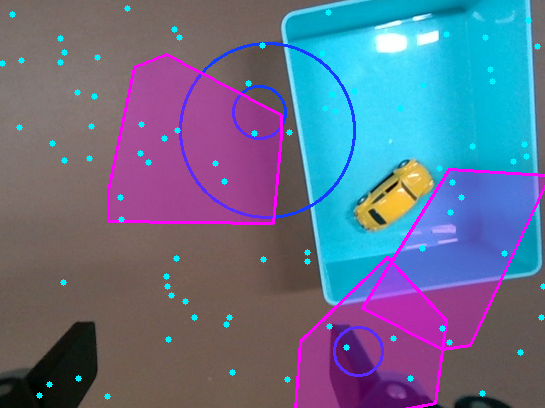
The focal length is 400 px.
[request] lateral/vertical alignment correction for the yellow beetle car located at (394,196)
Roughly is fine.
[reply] 8 inches right, 0 inches up.
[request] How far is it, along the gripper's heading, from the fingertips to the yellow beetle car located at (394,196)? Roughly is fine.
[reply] 13 inches.
